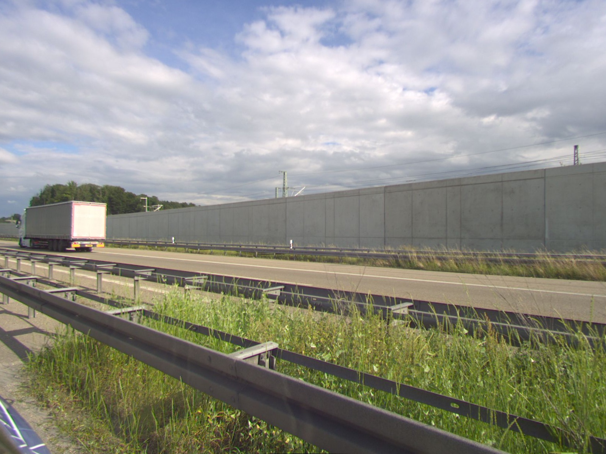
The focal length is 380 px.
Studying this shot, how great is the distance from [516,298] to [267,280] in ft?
24.5

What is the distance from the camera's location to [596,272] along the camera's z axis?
14207 mm

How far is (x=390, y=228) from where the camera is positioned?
88.5ft

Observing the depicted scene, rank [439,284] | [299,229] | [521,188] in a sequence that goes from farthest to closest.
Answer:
[299,229], [521,188], [439,284]

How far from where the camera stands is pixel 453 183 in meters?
24.0

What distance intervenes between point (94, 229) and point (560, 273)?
2969 cm

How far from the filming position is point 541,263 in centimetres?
1566

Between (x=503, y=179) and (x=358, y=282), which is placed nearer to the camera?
(x=358, y=282)

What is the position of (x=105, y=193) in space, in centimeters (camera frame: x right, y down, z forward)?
(-1528, -252, 2946)

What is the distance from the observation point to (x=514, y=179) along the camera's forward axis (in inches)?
854

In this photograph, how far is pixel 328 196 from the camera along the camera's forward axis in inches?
1209

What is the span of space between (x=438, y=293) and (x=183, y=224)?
3902 cm

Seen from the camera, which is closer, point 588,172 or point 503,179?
point 588,172

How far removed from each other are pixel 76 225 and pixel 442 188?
88.3ft

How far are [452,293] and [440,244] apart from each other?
50.1 ft

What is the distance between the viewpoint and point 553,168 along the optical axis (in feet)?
67.1

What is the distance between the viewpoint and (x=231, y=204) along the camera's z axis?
39.2m

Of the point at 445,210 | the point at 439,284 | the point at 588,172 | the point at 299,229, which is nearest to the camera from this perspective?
the point at 439,284

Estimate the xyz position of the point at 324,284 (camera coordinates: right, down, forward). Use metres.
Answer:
(0.67, 1.75, 11.87)

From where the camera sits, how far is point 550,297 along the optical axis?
9.26m

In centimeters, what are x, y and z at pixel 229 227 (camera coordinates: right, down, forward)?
(-767, 5, 3942)

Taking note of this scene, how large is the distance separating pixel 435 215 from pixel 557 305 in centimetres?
1688
